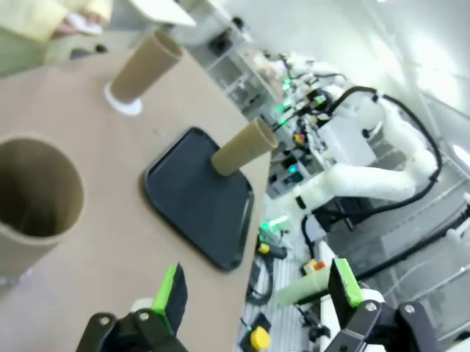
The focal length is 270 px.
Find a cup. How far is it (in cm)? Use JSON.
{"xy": [255, 139], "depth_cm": 60.7}
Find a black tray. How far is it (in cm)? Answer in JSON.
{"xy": [208, 205], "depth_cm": 57.5}
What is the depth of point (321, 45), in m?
4.288
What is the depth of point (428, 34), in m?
2.191
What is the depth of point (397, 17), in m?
2.542
